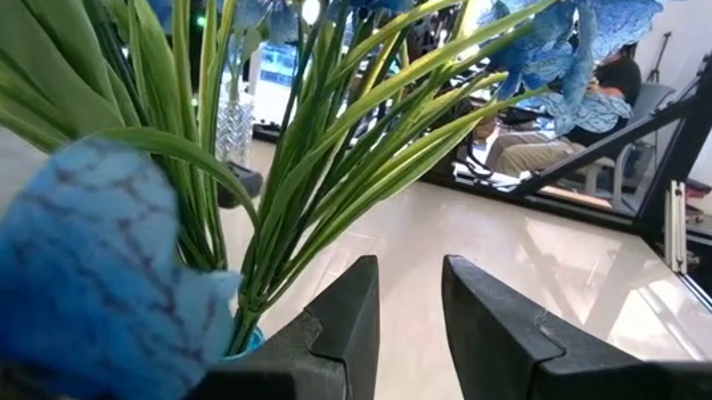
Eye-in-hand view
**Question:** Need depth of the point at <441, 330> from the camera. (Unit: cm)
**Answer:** About 40 centimetres.

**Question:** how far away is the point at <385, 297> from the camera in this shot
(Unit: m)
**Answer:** About 0.43 metres.

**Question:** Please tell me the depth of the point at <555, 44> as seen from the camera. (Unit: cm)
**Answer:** About 13 centimetres.

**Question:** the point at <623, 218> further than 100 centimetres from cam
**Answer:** No.

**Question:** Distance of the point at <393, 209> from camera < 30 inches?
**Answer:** Yes.

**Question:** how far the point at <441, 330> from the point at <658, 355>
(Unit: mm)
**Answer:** About 222 millimetres.

